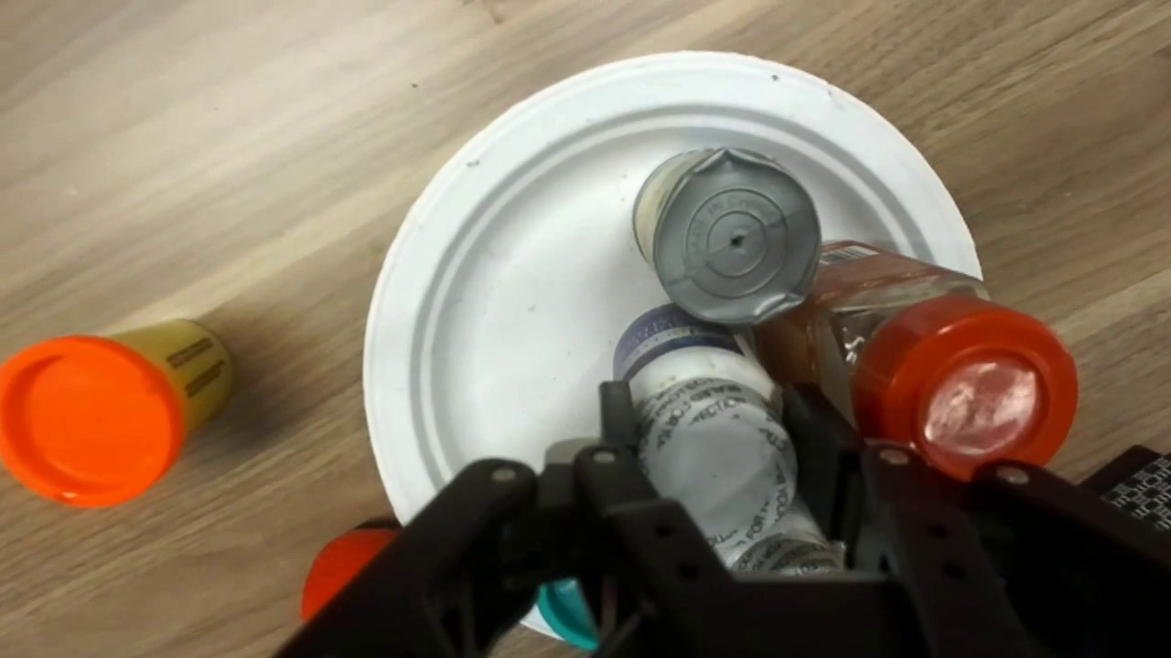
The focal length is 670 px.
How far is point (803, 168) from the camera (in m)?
0.23
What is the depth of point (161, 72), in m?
0.22
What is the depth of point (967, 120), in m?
0.23
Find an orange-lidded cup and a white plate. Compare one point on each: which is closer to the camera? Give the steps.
Orange-lidded cup: pixel (107, 396), depth ≈ 19.2 cm
White plate: pixel (518, 281), depth ≈ 23.7 cm
Depths: 19.2 < 23.7
Closer to the camera: orange-lidded cup
